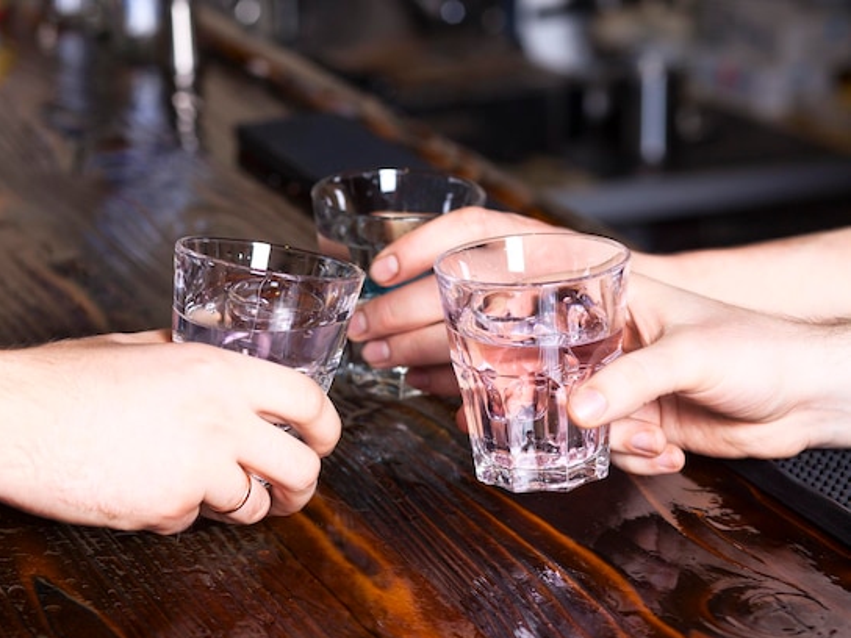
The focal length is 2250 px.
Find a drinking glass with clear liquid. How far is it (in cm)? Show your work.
Pixel: (532, 352)
Opposite edges: (529, 490), (535, 233)
Size in the image = sqrt((535 - 529)^2 + (490 - 233)^2) = 257 px
Actual size ≈ 9.3 cm
Distance = focal length * actual size / size in the image = 2250 * 9.3 / 257 = 81.4 cm
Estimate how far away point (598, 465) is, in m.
0.837
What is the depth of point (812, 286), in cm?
96.7
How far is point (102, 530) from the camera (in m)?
0.816
